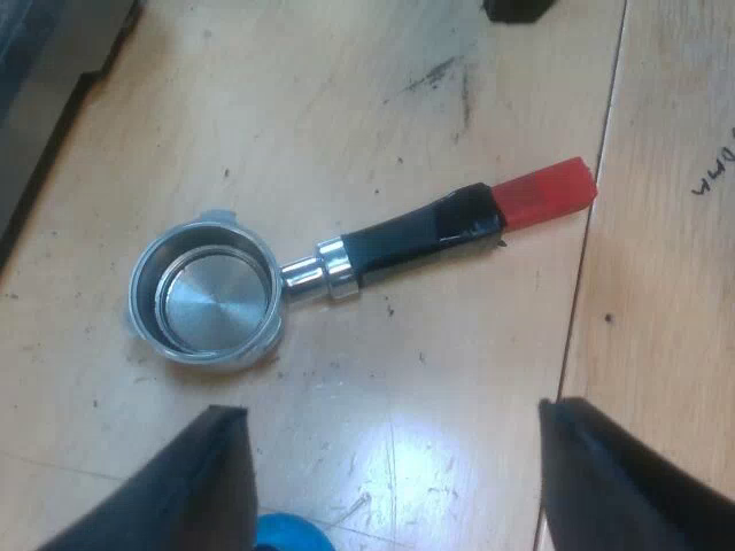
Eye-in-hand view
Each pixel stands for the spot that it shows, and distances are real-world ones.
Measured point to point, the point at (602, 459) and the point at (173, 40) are 338 mm apart.
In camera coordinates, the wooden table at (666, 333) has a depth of 320 mm.
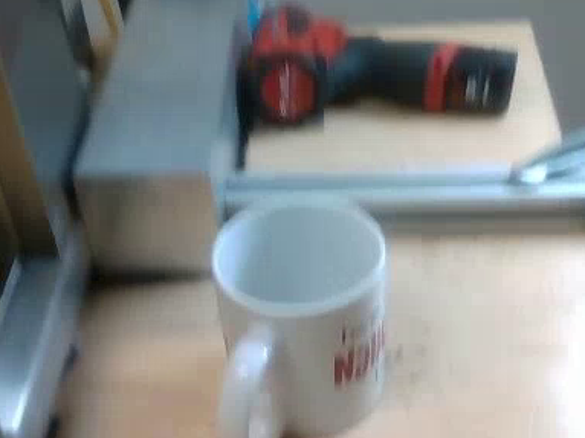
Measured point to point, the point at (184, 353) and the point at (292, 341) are 120 mm apart.
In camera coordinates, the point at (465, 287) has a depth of 539 mm.
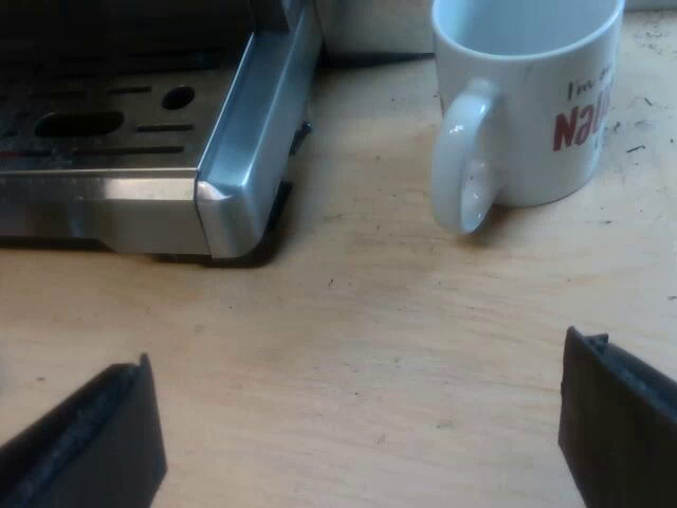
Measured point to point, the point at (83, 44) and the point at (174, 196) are 158 mm apart.
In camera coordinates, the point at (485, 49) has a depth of 332 mm.
